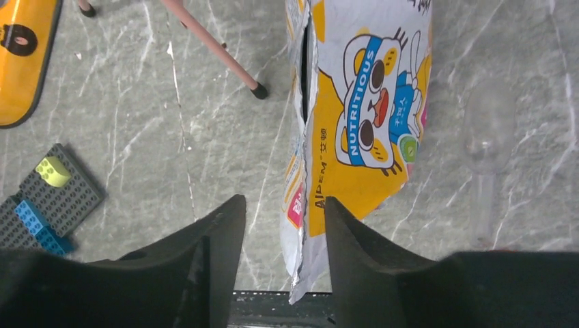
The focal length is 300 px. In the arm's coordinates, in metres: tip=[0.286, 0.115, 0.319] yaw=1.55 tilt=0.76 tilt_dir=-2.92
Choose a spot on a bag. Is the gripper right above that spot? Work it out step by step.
Bag: at (358, 41)
Spot straight below the gripper: (300, 183)
Offset right in the picture ≈ 0.033 m
Offset up in the picture ≈ 0.095 m
Picture right, in the arm's axes = (cos(yaw), sin(yaw)) = (cos(1.55), sin(1.55)) = (0.021, 1.000)
Picture up, in the arm's axes = (-sin(yaw), cos(yaw)) = (-1.000, 0.021)
Move = offset right × picture right + offset up × picture up = 0.033 × (0.021, 1.000) + 0.095 × (-1.000, 0.021) = (-0.094, 0.035) m
Target = tip + move = (0.286, 0.115) + (-0.094, 0.035) = (0.192, 0.150) m
Distance to move = √((-0.094)² + 0.035²) = 0.100 m
Lined up (within 0.02 m)? 0.100 ≥ 0.02, so no
